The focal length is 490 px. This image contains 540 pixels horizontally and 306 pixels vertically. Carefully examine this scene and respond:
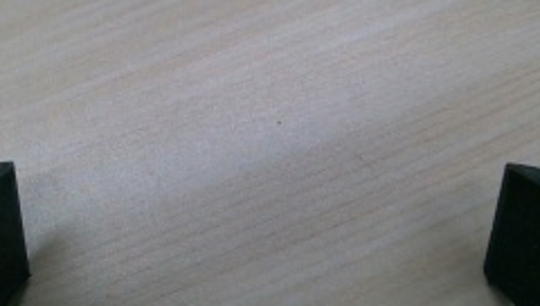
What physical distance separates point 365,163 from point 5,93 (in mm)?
87

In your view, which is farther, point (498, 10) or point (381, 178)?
point (498, 10)

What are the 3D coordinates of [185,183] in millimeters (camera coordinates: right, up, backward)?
(-19, -7, -107)

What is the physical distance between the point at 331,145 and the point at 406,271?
0.032 meters

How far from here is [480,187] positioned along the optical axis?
11.6 cm

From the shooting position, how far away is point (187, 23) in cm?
12.7

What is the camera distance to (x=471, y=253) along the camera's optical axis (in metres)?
0.109

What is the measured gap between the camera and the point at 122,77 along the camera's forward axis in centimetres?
11.7

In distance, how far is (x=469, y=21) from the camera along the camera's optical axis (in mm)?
137

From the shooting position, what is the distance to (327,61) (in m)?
0.126

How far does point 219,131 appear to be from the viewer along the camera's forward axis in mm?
114

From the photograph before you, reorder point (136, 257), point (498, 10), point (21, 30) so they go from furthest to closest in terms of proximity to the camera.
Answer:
point (498, 10) → point (21, 30) → point (136, 257)

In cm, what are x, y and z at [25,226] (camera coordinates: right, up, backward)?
(-5.2, -1.6, -9.8)

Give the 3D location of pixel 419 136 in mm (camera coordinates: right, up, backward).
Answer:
(35, 4, -119)

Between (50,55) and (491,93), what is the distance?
11.1cm

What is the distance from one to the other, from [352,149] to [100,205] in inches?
2.30

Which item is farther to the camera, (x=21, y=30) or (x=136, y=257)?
(x=21, y=30)

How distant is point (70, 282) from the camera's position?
0.311 ft

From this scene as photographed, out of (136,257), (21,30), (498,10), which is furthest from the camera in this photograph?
(498,10)

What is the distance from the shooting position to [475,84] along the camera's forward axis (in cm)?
12.8

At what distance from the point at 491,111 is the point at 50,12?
0.115 metres

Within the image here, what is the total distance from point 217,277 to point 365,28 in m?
0.076

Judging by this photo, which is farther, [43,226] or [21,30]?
[21,30]
